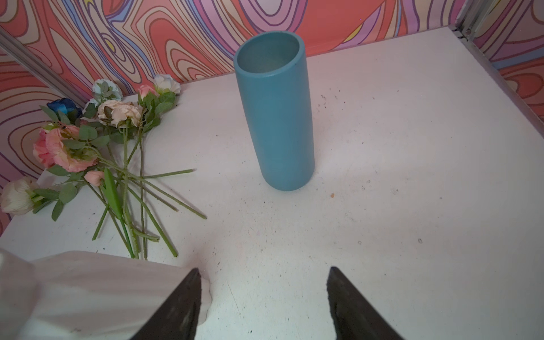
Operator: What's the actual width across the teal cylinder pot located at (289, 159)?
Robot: 7.8 centimeters
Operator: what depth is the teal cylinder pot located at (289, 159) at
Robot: 27.1 centimeters
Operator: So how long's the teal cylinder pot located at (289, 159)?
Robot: 21.7 centimeters
